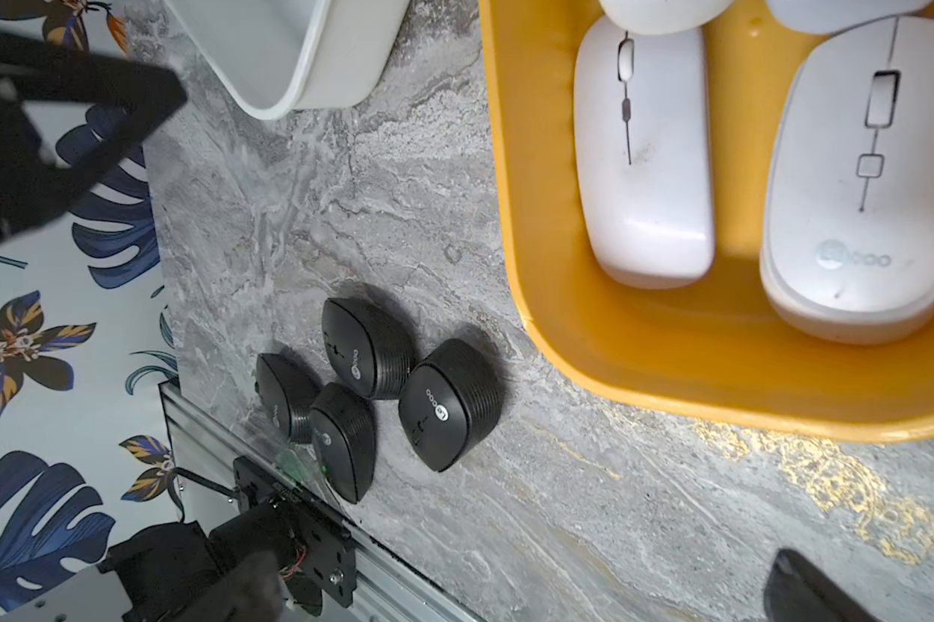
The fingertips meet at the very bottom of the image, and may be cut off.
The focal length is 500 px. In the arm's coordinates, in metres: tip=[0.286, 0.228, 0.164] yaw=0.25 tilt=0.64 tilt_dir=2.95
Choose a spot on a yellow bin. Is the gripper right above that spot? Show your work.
Yellow bin: at (692, 351)
Where the gripper would land: (684, 411)
Error right in the image ≈ -0.008 m
Error up in the image ≈ 0.009 m
Image right, in the arm's axes = (cos(yaw), sin(yaw)) = (cos(0.25), sin(0.25)) = (0.969, 0.247)
Image up, in the arm's axes = (-sin(yaw), cos(yaw)) = (-0.247, 0.969)
Move = error right * image right + error up * image up = -0.008 * (0.969, 0.247) + 0.009 * (-0.247, 0.969) = (-0.010, 0.007) m
Target = tip + move = (0.286, 0.228) + (-0.010, 0.007) = (0.276, 0.235) m
Distance to move = sqrt((-0.010)^2 + 0.007^2) = 0.012 m
Lined up (within 0.02 m)? 0.012 < 0.02, so yes
